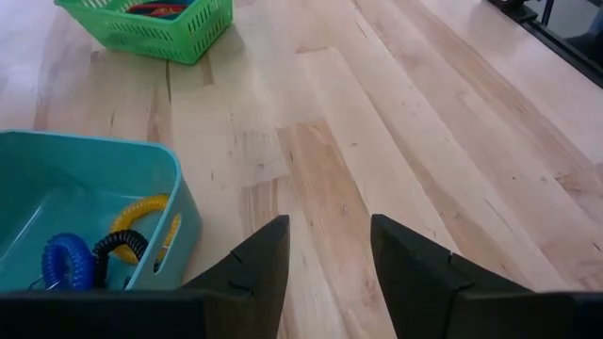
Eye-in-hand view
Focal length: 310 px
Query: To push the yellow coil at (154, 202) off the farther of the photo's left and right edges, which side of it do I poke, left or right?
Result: left
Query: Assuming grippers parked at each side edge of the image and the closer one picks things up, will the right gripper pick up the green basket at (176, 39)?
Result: no
